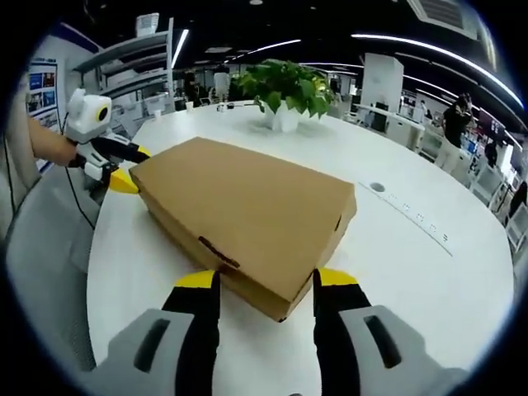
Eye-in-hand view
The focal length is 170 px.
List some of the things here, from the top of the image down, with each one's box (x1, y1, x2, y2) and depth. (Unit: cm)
1. green potted plant: [238, 59, 334, 132], 51.8 cm
2. white chair: [119, 114, 139, 139], 85.7 cm

